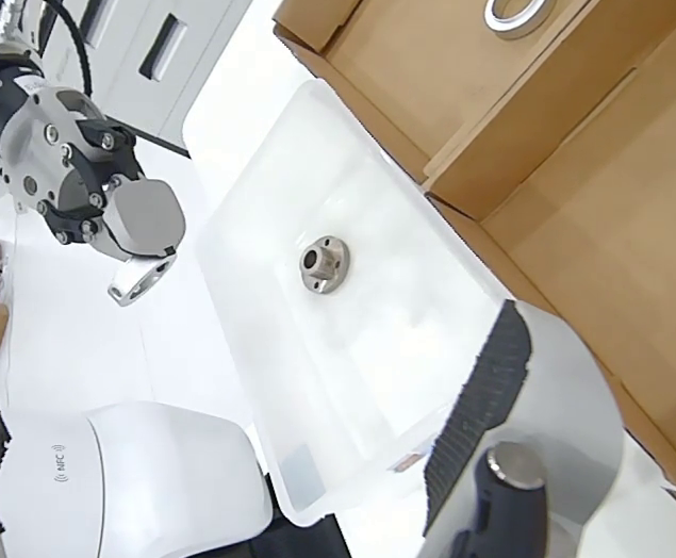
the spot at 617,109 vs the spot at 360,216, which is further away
the spot at 360,216
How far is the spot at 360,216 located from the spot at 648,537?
approx. 12.7 in
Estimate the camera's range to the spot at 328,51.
approx. 22.9 in
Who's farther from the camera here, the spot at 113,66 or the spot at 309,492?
the spot at 113,66
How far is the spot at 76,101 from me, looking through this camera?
approx. 11.5 in
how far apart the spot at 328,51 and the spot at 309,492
approx. 18.2 in
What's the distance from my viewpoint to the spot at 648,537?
approx. 11.1 in
